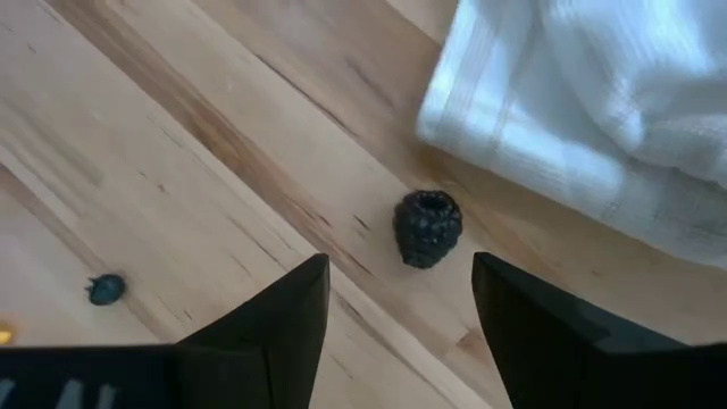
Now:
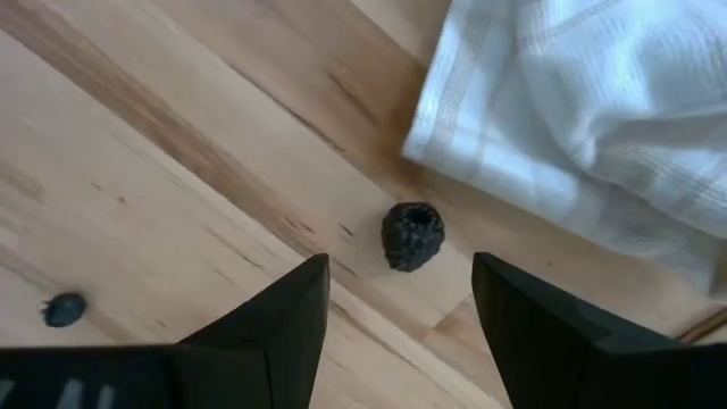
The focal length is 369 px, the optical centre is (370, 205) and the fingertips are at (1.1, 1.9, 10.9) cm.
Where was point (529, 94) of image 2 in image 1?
[556, 63]
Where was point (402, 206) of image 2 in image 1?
[416, 193]
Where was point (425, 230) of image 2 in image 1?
[437, 216]
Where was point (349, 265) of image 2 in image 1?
[362, 261]
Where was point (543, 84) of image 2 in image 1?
[569, 46]
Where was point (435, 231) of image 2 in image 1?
[450, 219]
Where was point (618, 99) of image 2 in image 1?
[661, 54]
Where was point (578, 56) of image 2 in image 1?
[608, 8]
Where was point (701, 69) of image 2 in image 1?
out of view
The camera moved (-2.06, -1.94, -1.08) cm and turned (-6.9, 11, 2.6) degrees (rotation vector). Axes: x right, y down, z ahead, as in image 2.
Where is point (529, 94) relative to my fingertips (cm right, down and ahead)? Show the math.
Same point in image 1: (556, 63)
Lens distortion: small
With the camera's turn undone = (556, 63) rotated by (6.9, -11, -2.6) degrees = (474, 15)
Parallax in y = 15 − 94 = -79 px
Pixels from centre = 15 − 205 = -190 px
Depth = (focal length × move down − pixels from centre × move ahead) ÷ parallax = (369 × (-1.94) − (-190) × (-1.08)) ÷ (-79) = (-715.86 − 205.2) ÷ (-79) = -921.06 ÷ (-79) = 11.7 cm
Right of the camera = (x − centre x) × depth ÷ focal length = (529 − 370) × 11.7 ÷ 369 = 5.0 cm
Down from the camera = (y − centre y) × depth ÷ focal length = (94 − 205) × 11.7 ÷ 369 = -3.5 cm
From the fingertips = (right, down, depth) − fingertips = (5.0, -3.5, 11.7) − (1.1, 1.9, 10.9) = (3.9, -5.4, 0.8) cm
Would the fingertips close on that exact spot? no
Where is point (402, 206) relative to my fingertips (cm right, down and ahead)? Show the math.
Same point in image 1: (416, 193)
Lens distortion: small
With the camera's turn undone = (416, 193) rotated by (6.9, -11, -2.6) degrees = (343, 148)
Parallax in x = 343 − 402 = -59 px
Pixels from centre = 343 − 370 = -27 px
Depth = (focal length × move right − pixels from centre × move ahead) ÷ parallax = (369 × (-2.06) − (-27) × (-1.08)) ÷ (-59) = (-760.14 − 29.16) ÷ (-59) = -789.3 ÷ (-59) = 13.4 cm
Right of the camera = (x − centre x) × depth ÷ focal length = (402 − 370) × 13.4 ÷ 369 = 1.2 cm
Down from the camera = (y − centre y) × depth ÷ focal length = (206 − 205) × 13.4 ÷ 369 = 0.0 cm
From the fingertips = (right, down, depth) − fingertips = (1.2, 0.0, 13.4) − (1.1, 1.9, 10.9) = (0.1, -1.9, 2.5) cm
Would the fingertips close on that exact spot? no
